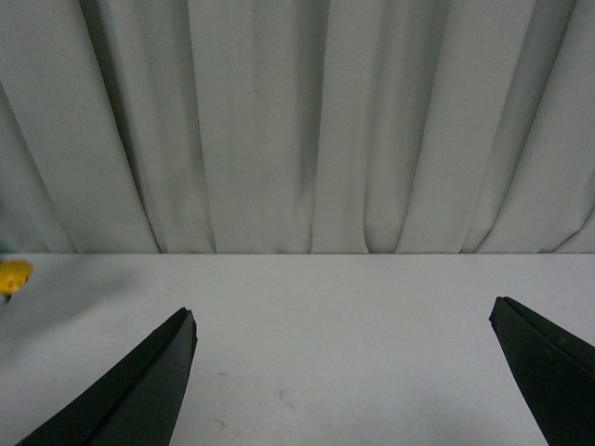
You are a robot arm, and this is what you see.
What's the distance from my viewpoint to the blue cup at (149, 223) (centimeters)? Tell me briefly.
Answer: I don't see the blue cup anywhere in the frame.
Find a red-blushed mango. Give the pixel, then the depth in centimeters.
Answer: I can't answer that: there isn't a red-blushed mango in the photo.
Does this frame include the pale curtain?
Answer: yep
